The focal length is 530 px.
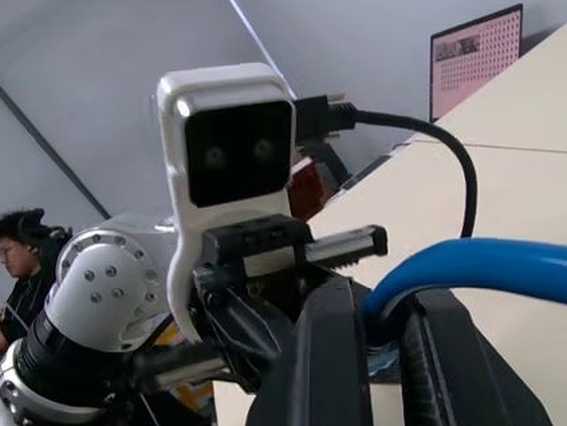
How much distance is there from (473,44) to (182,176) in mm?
962

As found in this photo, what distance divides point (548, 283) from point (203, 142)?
5.41 inches

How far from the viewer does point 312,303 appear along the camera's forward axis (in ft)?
0.266

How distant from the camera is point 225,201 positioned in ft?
0.637

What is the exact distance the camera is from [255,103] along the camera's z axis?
0.178 meters

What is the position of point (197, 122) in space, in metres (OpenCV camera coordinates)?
(-0.027, -0.029, 0.174)

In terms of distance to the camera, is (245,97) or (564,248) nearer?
(564,248)

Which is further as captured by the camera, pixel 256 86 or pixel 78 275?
pixel 78 275

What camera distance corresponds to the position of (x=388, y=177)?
27.90 inches

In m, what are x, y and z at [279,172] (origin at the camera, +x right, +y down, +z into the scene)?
(-0.001, -0.015, 0.198)

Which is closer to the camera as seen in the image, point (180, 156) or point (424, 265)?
point (424, 265)

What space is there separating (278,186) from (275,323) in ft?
0.205

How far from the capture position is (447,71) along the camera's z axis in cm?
109.3

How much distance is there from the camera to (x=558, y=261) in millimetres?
56

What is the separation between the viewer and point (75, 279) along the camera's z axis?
26.4 cm

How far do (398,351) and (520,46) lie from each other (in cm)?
96.5

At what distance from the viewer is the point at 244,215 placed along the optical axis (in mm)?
199
